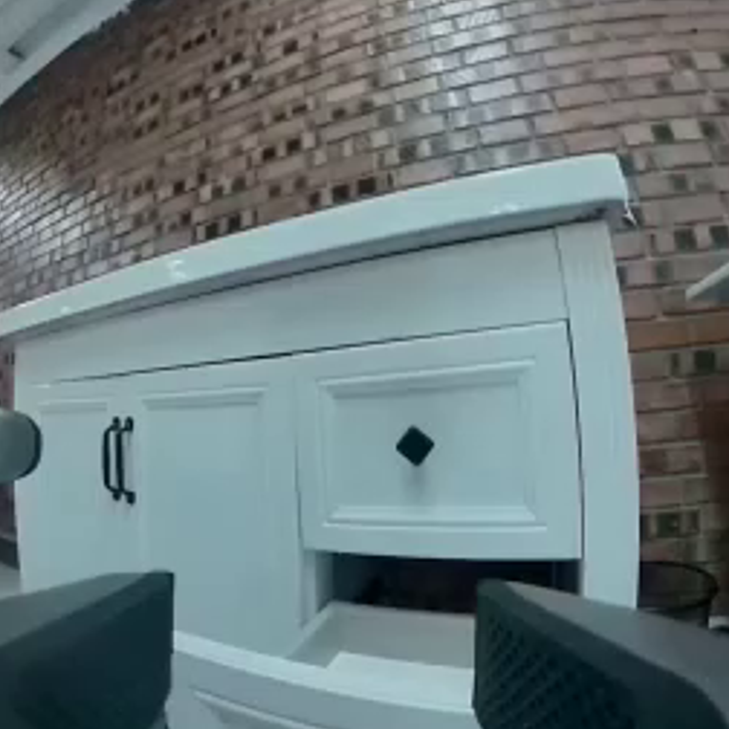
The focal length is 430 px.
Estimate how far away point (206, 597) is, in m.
0.520
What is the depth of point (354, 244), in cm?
42.9
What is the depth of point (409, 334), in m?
0.429
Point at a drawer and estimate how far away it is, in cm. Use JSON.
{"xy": [441, 446], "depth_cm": 40.6}
